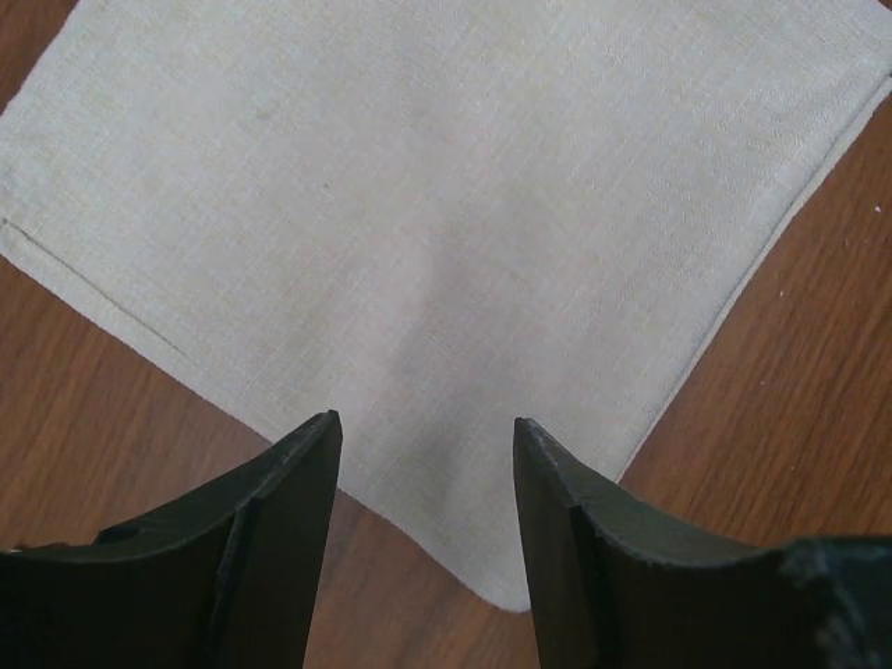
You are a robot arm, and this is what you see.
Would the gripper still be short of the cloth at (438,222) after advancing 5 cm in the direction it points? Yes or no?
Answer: Yes
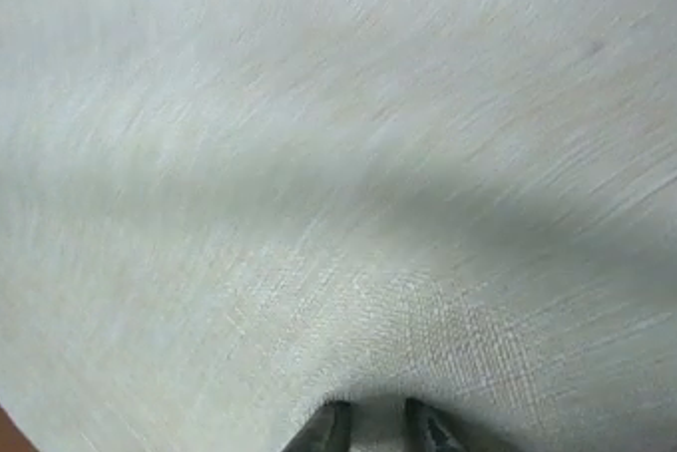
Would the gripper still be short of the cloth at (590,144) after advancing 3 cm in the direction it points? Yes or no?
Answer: No
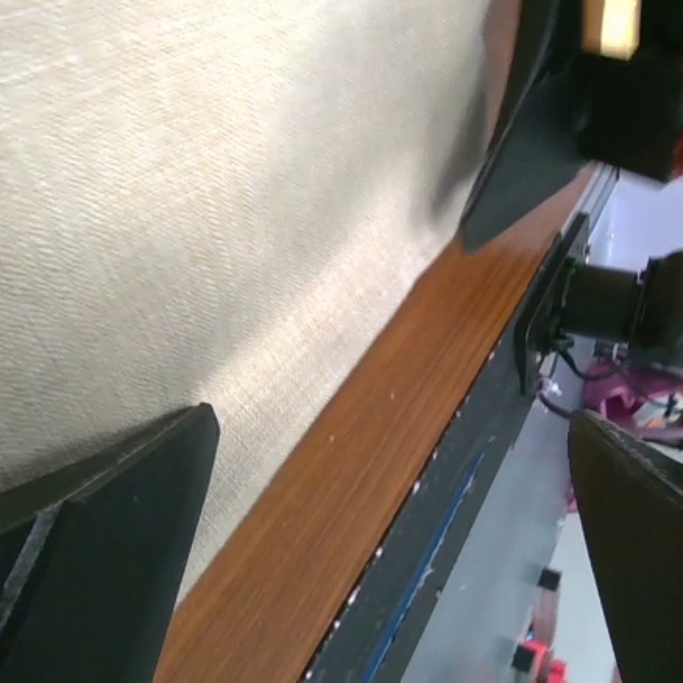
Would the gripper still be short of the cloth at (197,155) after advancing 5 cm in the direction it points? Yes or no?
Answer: No
